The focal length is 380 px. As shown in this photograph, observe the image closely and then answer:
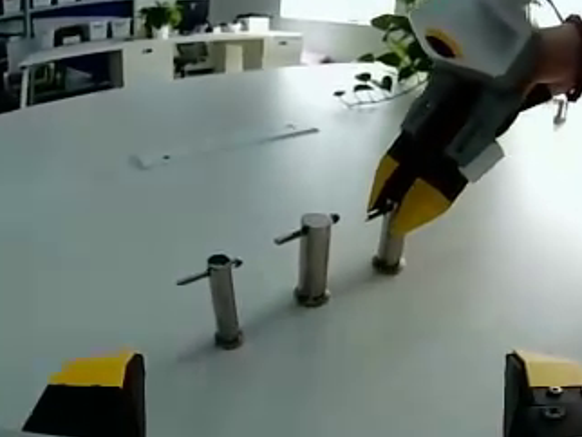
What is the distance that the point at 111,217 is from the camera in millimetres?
358

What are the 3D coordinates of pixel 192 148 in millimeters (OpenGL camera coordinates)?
(-141, 97, -527)

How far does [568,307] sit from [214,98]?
2.527 feet

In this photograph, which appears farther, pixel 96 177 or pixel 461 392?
pixel 96 177

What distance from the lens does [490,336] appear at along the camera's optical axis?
9.19 inches

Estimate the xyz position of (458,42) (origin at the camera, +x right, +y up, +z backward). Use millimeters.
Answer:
(99, 104, -196)

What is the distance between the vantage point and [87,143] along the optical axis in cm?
54.9

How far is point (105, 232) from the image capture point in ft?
1.101

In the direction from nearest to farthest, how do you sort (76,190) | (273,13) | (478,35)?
(478,35)
(76,190)
(273,13)

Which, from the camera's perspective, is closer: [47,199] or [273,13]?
[47,199]

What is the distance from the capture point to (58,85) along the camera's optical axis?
3.543 meters

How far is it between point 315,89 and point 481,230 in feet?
2.183

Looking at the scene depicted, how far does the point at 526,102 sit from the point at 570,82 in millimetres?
39

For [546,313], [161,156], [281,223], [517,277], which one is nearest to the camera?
[546,313]

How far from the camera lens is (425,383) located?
8.09 inches

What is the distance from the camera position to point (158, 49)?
2549mm

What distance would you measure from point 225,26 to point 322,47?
1.048m

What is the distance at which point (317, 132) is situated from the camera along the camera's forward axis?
23.80 inches

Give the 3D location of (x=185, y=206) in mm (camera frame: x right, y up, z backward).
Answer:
(-108, 11, -383)

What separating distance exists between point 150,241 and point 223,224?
0.070 meters

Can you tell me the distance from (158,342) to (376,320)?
0.482ft

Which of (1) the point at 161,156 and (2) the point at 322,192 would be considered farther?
(1) the point at 161,156

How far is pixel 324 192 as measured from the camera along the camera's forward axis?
0.423 m
